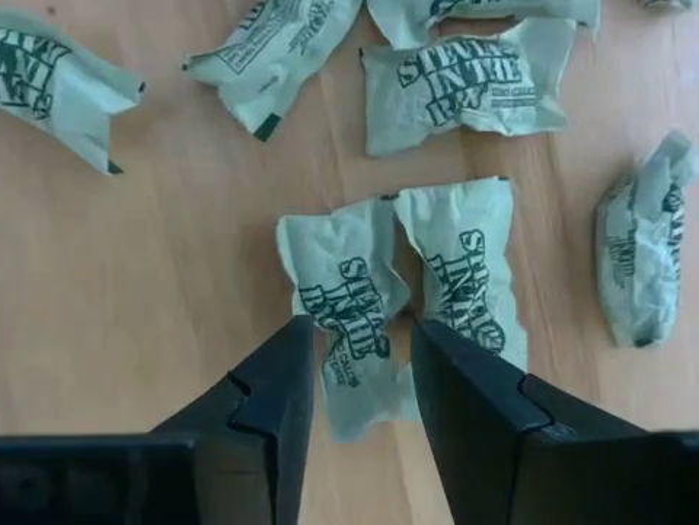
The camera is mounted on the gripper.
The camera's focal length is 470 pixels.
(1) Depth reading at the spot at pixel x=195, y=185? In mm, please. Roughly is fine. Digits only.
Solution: 109
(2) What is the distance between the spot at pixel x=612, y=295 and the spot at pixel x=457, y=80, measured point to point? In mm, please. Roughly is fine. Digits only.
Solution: 65
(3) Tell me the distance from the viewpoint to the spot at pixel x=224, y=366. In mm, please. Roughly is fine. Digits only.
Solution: 115
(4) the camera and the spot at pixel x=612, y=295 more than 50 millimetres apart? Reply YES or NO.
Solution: YES
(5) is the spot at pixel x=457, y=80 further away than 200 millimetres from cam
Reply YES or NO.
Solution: NO
